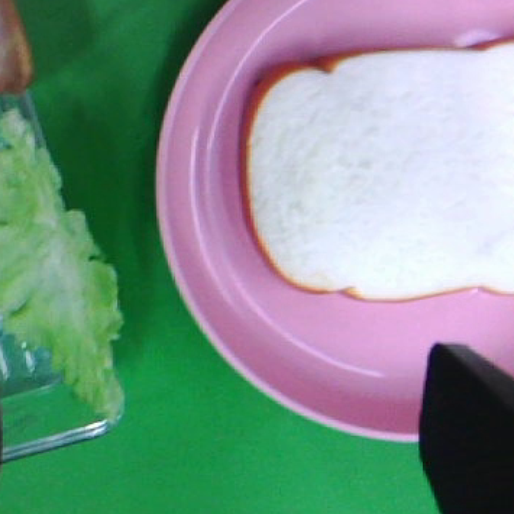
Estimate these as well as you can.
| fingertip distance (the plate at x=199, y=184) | 17.4cm |
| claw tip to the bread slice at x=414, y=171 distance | 18.1cm |
